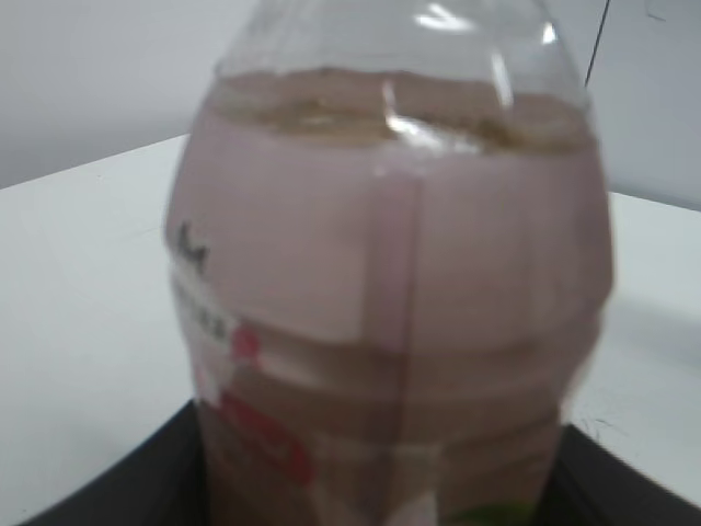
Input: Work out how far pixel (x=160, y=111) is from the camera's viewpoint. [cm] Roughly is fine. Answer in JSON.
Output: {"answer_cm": 58}
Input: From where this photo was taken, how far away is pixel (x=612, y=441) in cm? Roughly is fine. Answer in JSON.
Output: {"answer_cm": 24}
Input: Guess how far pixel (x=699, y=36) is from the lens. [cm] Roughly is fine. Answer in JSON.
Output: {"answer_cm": 40}
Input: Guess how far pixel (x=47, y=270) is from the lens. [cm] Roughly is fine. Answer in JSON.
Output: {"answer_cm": 33}
